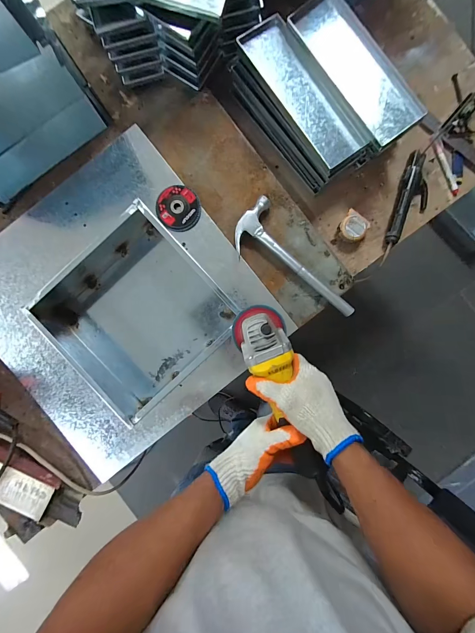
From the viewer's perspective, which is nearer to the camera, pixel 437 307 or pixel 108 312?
pixel 108 312

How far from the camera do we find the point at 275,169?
2.075ft

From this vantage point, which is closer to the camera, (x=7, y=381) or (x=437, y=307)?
(x=7, y=381)

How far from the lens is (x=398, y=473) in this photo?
837 millimetres

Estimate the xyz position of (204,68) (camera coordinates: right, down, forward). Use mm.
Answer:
(-68, -512, 579)

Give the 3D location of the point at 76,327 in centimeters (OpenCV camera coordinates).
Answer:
(-35.6, 2.5, 61.9)

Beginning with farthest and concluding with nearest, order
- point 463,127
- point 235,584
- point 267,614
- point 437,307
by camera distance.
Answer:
point 437,307, point 463,127, point 235,584, point 267,614

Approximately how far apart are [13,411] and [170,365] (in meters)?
0.37

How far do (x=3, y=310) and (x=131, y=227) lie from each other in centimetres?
33.8

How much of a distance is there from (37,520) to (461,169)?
1.20 meters

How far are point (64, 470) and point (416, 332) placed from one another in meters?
1.76

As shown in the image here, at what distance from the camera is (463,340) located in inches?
56.89

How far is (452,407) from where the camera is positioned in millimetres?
1532

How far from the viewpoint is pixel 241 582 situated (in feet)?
0.95

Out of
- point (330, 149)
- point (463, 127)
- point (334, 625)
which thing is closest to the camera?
point (334, 625)

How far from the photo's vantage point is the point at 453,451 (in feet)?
4.97

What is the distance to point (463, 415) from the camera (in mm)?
1490

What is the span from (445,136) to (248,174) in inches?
17.92

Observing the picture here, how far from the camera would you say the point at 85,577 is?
294mm

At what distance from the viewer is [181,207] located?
60.5 centimetres

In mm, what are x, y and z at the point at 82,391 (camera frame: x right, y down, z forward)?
(-346, 167, 627)

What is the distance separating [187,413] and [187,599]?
0.35 meters
